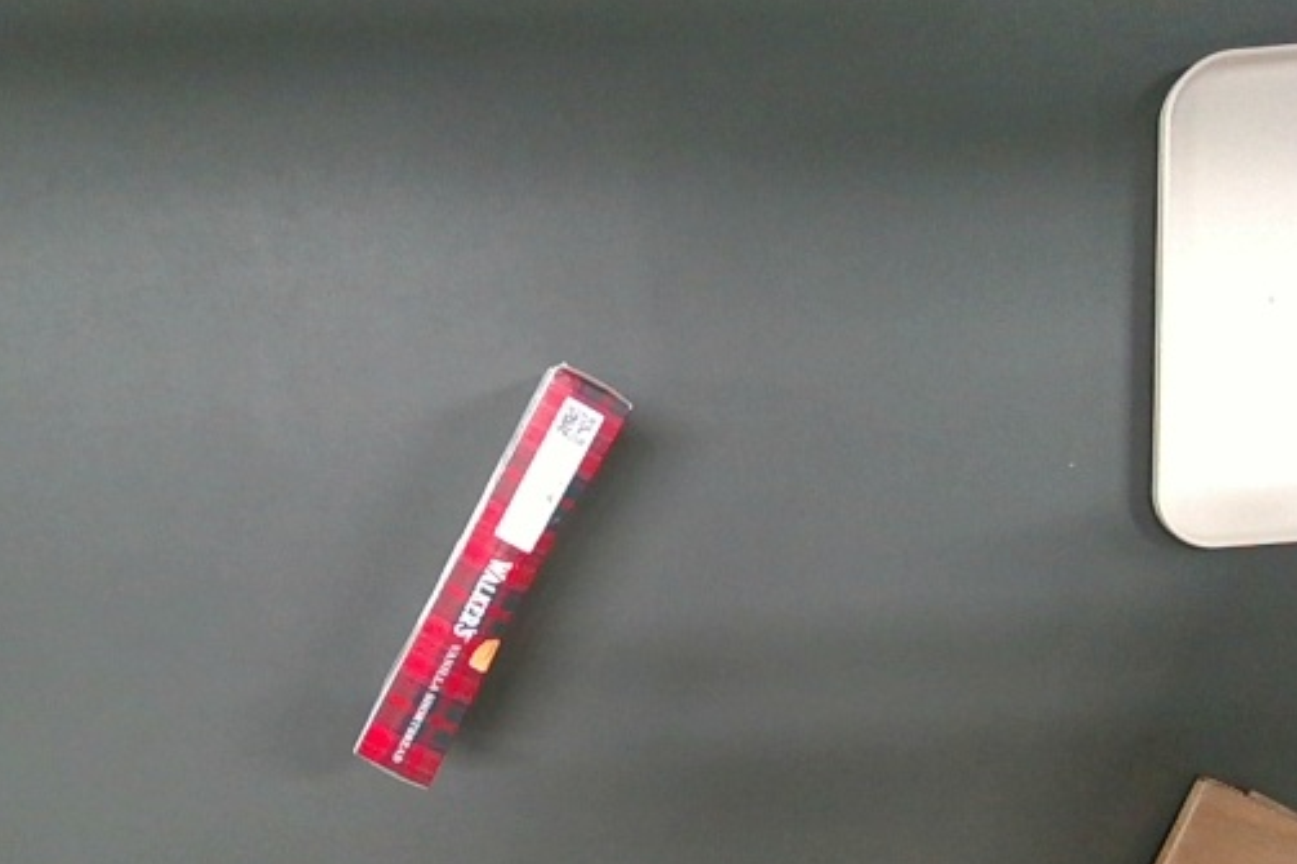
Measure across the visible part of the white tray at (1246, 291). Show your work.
Real size ≈ 26.2 cm
Edge pixels: (1246, 50), (1246, 542)
Size in the image = 542 - 50 = 492 px
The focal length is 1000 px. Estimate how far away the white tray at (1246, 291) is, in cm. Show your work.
Depth = focal length · real size / size in the image = 1000 · 26.2 / 492 = 53.3 cm
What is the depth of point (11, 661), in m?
0.571
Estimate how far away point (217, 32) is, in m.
0.521
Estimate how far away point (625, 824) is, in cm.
59.1
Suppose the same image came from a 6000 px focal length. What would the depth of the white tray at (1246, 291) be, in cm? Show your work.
Depth = focal length · real size / size in the image = 6000 · 26.2 / 492 = 319.5 cm
